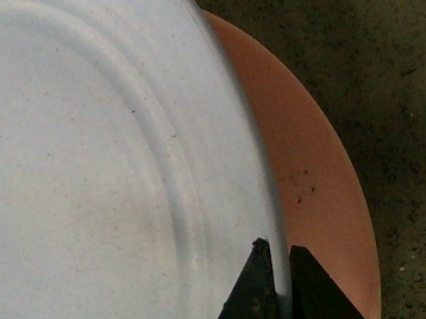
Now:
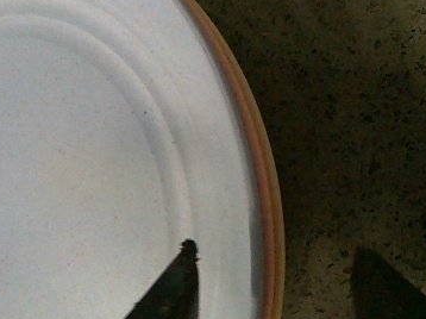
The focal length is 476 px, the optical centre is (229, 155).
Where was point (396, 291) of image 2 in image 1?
on the gripper
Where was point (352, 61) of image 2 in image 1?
out of view
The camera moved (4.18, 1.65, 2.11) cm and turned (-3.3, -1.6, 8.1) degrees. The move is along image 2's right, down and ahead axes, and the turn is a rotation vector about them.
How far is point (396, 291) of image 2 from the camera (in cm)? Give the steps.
Match in image 1: it moves with the camera, so can't triangulate
Estimated depth ≈ 8.3 cm
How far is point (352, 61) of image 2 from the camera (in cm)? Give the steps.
Match in image 1: out of view, so can't triangulate
Estimated depth ≈ 14.4 cm
